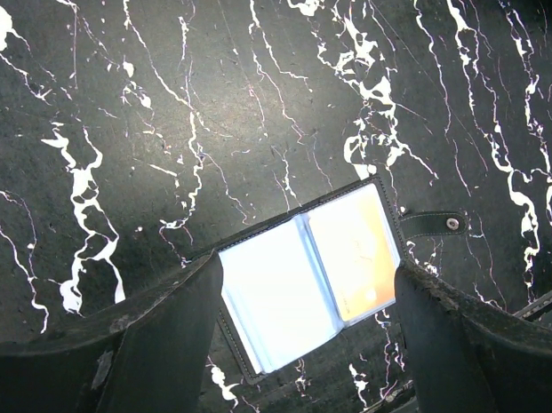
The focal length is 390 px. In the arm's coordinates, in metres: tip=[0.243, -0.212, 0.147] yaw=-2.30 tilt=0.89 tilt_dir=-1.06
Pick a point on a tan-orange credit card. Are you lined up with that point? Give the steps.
Tan-orange credit card: pixel (348, 224)
Where the gripper would land, going straight down: (239, 232)
Offset right in the picture ~ 0.078 m
Offset up in the picture ~ 0.004 m
Picture right, in the arm's axes = (cos(yaw), sin(yaw)) = (cos(-2.30), sin(-2.30)) = (-0.666, -0.746)
Picture up, in the arm's axes = (-sin(yaw), cos(yaw)) = (0.746, -0.666)
Move = offset right * picture right + offset up * picture up = 0.078 * (-0.666, -0.746) + 0.004 * (0.746, -0.666) = (-0.049, -0.061) m
New position = tip + move = (0.243, -0.212) + (-0.049, -0.061) = (0.194, -0.273) m
Length of the move = sqrt((-0.049)**2 + (-0.061)**2) = 0.078 m
Lined up (within 0.02 m)? 0.078 >= 0.02, so no
